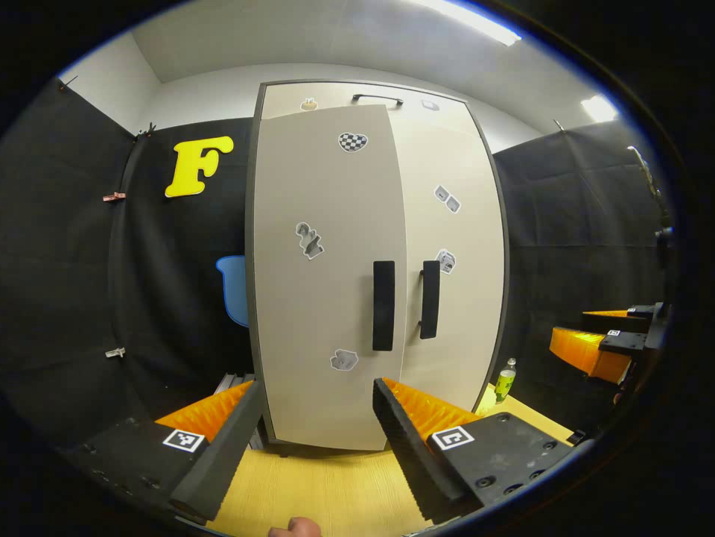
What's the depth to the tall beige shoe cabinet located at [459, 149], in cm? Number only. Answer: 41.1
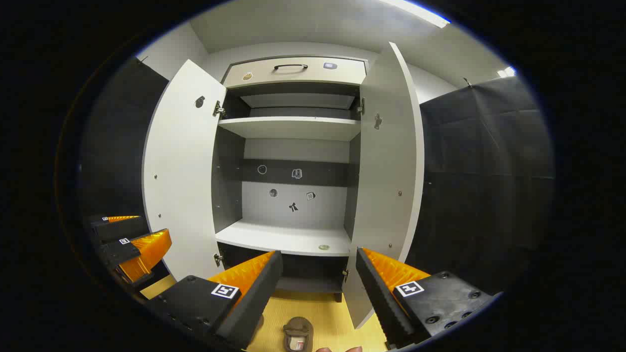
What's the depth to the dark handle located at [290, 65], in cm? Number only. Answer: 41.5
